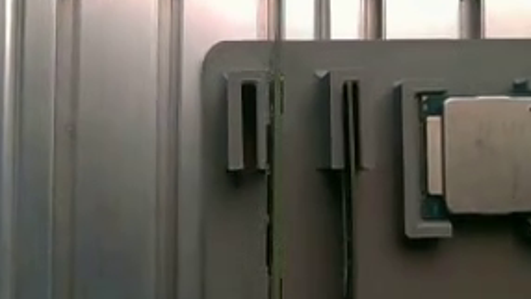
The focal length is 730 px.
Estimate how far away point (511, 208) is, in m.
0.265
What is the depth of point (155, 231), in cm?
28.3
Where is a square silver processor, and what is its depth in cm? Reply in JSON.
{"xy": [491, 140], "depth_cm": 26.6}
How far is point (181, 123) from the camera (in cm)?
28.5
